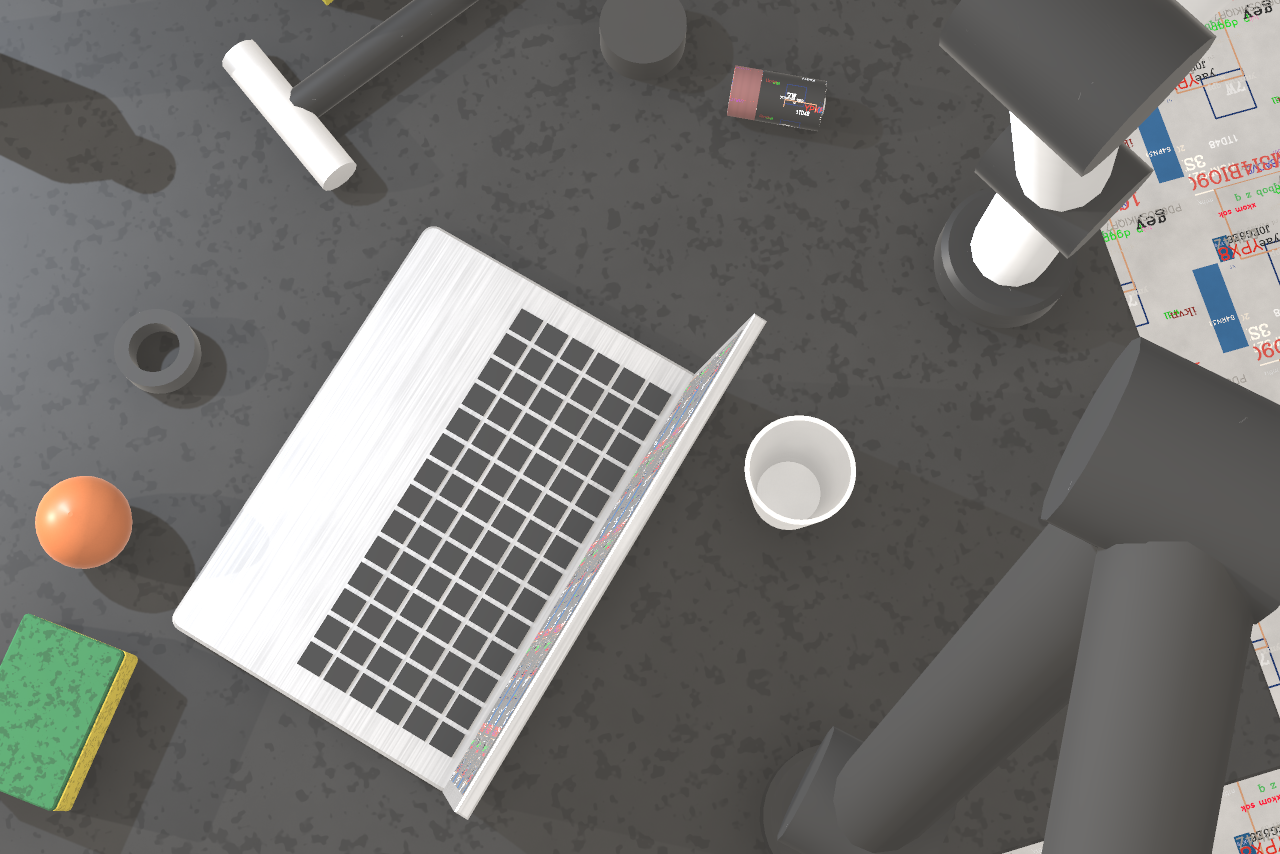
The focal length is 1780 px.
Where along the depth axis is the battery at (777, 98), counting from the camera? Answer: 45.3 in or so.
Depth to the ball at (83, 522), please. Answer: Depth: 41.7 in.
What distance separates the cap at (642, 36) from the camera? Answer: Looks like 45.8 in.
